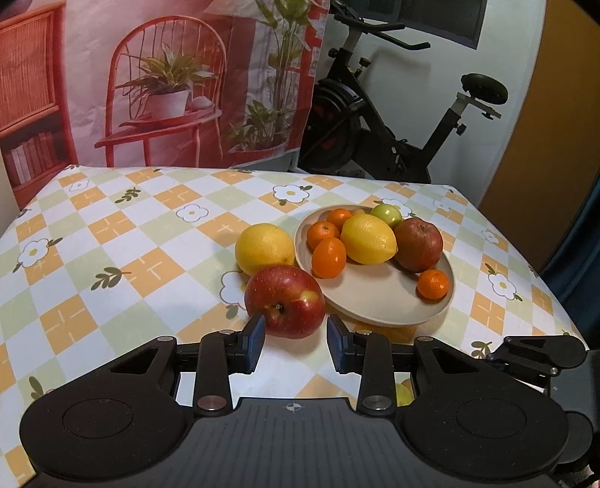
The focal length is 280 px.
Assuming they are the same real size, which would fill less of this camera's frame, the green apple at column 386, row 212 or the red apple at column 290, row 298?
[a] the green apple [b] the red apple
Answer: a
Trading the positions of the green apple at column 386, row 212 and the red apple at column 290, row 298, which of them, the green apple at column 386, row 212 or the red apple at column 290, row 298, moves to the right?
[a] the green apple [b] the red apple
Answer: b
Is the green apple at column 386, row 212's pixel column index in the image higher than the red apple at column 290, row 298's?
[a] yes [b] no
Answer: a
